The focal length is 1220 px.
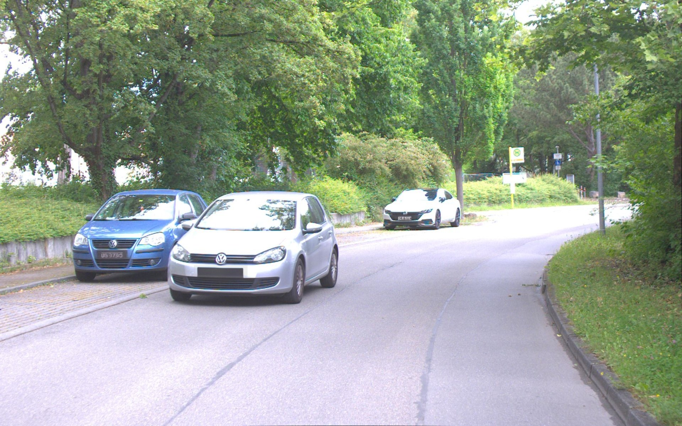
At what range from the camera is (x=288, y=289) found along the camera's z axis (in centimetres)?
1600

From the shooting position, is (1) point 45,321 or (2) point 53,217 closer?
(1) point 45,321

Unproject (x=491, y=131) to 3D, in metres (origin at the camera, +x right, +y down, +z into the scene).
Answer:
(5.87, -2.93, 46.78)

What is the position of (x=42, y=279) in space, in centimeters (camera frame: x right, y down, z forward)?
(-467, 110, 1918)

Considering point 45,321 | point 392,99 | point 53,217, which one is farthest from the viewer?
point 392,99

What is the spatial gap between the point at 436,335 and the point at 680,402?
5577 mm

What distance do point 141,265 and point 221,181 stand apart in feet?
62.4

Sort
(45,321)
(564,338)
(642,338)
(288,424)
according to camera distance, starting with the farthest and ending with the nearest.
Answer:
(45,321), (564,338), (642,338), (288,424)

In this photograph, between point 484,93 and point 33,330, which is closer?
point 33,330

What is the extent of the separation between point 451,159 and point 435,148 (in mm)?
1140

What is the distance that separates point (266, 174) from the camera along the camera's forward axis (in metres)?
43.2

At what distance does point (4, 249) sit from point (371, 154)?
28.7 meters

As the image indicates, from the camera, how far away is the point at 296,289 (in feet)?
52.7

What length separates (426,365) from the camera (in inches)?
425

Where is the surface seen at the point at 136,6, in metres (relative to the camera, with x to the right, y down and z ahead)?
(-3.93, -3.91, 23.66)

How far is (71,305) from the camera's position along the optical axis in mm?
15600

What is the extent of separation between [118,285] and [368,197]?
1038 inches

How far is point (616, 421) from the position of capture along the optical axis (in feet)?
27.1

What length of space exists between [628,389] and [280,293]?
7.79 metres

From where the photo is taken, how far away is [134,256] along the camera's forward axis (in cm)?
1890

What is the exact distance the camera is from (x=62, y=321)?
1362 centimetres

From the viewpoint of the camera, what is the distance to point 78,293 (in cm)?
1734

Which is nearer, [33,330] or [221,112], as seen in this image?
[33,330]
